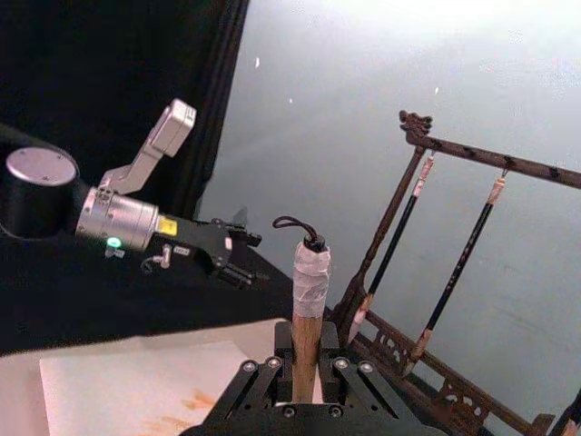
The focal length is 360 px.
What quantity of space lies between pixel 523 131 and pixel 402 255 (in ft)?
0.862

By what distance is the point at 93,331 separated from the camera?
1.358 feet

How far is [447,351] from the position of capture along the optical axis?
1.825 ft

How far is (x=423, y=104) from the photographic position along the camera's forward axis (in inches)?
24.57

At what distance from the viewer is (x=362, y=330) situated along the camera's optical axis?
662 mm

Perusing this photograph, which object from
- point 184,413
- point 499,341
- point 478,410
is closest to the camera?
point 184,413

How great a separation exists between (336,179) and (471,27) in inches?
13.68

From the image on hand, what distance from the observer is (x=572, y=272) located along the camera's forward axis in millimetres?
456

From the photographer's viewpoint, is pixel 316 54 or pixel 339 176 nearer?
pixel 339 176

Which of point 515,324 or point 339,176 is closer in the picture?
point 515,324

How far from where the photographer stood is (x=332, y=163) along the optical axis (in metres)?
0.759

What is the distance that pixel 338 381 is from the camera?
141mm

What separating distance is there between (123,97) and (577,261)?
3.267 ft

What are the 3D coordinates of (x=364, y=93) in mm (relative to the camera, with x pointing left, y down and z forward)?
(-152, -251, 715)

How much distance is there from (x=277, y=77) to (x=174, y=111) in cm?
64.1

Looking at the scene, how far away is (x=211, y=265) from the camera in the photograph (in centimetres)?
42.6

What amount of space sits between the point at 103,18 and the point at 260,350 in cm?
84.5

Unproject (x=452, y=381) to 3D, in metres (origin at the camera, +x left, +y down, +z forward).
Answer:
(-0.180, 0.179, 0.389)

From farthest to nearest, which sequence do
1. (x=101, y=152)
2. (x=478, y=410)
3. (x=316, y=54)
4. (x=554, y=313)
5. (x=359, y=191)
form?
(x=101, y=152) → (x=316, y=54) → (x=359, y=191) → (x=554, y=313) → (x=478, y=410)

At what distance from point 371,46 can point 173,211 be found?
70.2cm

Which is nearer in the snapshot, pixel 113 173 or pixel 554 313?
pixel 113 173

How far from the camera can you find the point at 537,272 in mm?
483

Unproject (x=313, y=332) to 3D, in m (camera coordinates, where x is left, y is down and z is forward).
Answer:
(-0.011, 0.048, 0.151)
